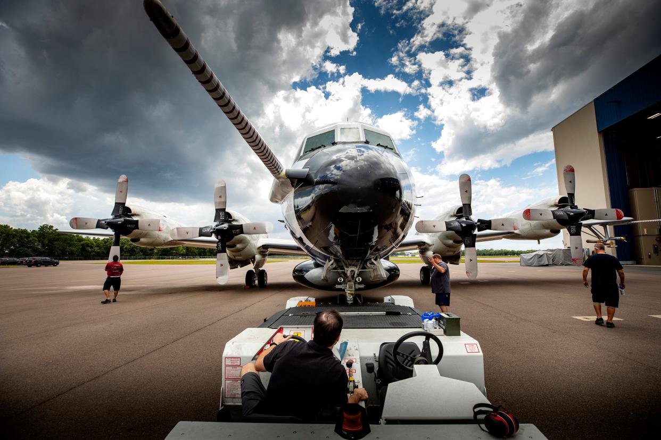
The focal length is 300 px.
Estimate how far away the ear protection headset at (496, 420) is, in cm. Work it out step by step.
Edges: (472, 407), (517, 432)
Physical size: about 27.0 cm
Size in pixels = sqrt((517 - 472)^2 + (432 - 407)^2) = 51 px
Depth = focal length * physical size / size in pixels = 300 * 27.0 / 51 = 158.8 cm
